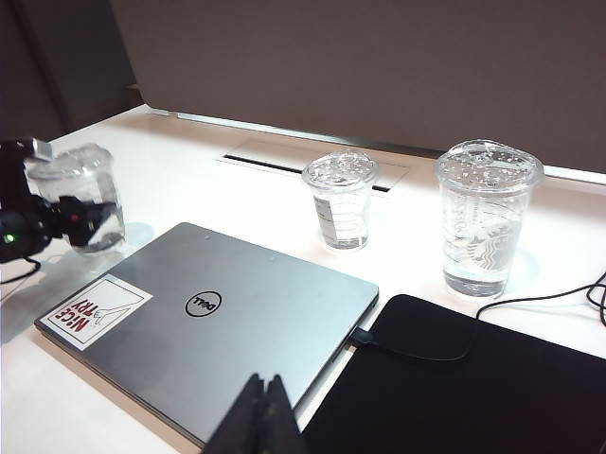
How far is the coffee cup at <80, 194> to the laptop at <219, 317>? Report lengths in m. 0.23 metres
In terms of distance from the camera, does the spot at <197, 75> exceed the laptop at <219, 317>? yes
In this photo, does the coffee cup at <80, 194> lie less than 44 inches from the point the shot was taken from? yes
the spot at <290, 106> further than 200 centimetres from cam no
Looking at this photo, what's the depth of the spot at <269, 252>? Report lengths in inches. 21 inches
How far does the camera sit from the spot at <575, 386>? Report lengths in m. 0.36 metres
